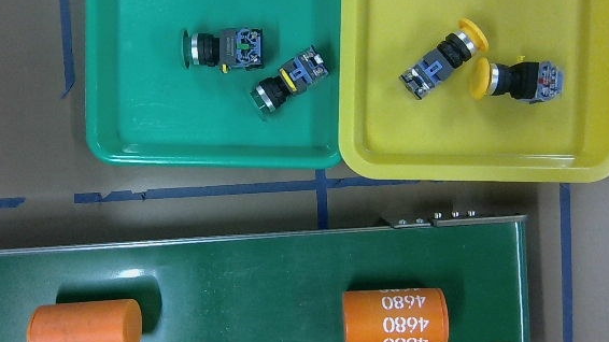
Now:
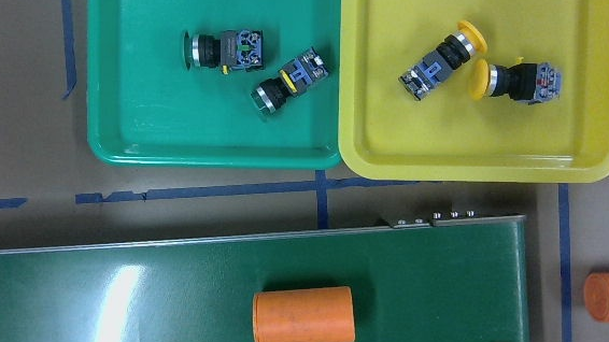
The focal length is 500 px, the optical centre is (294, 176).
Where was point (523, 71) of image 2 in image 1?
[524, 70]
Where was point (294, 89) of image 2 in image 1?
[294, 88]
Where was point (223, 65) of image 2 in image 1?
[222, 63]
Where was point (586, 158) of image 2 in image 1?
[588, 157]
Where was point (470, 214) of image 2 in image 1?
[471, 214]
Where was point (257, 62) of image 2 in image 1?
[257, 61]
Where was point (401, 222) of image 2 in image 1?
[402, 221]
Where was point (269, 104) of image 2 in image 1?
[269, 103]
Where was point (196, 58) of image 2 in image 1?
[195, 57]
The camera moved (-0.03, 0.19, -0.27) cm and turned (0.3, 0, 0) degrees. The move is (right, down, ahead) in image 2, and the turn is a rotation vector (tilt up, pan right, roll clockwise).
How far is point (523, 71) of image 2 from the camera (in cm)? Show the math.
In image 1: (524, 70)
Lens distortion: small
Without the rotation = (524, 70) rotated by (-0.3, 0, 0) degrees = (524, 73)
Disparity in y = 73 − 71 = 2 px, too small to triangulate
Estimated depth ≈ 45.5 cm
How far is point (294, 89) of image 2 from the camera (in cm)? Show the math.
In image 1: (294, 88)
Lens distortion: small
Without the rotation = (294, 88) rotated by (-0.3, 0, 0) degrees = (294, 91)
Disparity in y = 91 − 89 = 2 px, too small to triangulate
Estimated depth ≈ 45.9 cm
